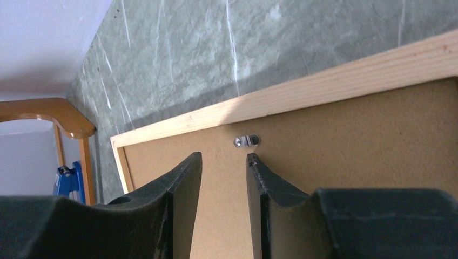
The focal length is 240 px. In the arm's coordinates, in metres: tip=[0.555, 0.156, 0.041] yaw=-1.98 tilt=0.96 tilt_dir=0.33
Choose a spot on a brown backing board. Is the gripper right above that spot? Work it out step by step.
Brown backing board: pixel (376, 140)
Where the gripper would land: (240, 152)
Gap right in the image ~ 0.078 m
Gap up in the image ~ 0.022 m
Image right, in the arm's axes = (cos(yaw), sin(yaw)) = (cos(-1.98), sin(-1.98)) = (-0.398, -0.917)
Image up, in the arm's axes = (-sin(yaw), cos(yaw)) = (0.917, -0.398)
Move = gap right * image right + gap up * image up = 0.078 * (-0.398, -0.917) + 0.022 * (0.917, -0.398) = (-0.011, -0.080) m
Goal = tip + move = (0.555, 0.156) + (-0.011, -0.080) = (0.544, 0.076) m
Length of the move = sqrt((-0.011)**2 + (-0.080)**2) = 0.081 m
Lined up (within 0.02 m)? 0.081 >= 0.02, so no
